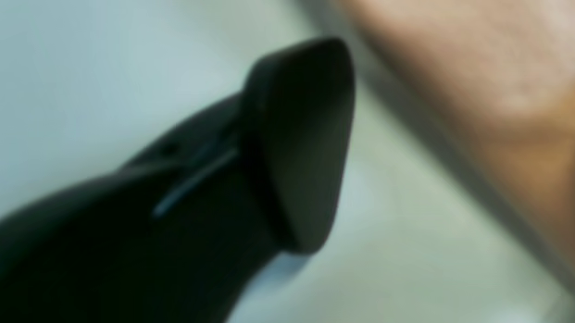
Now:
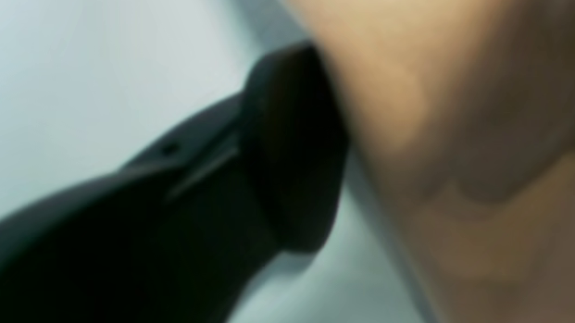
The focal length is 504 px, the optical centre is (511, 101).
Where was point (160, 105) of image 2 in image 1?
hidden
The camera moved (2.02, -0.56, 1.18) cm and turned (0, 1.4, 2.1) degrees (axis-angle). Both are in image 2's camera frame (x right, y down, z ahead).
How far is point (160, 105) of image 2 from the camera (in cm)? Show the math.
Same point in image 1: hidden, so can't triangulate
Estimated depth ~ 11.2 cm
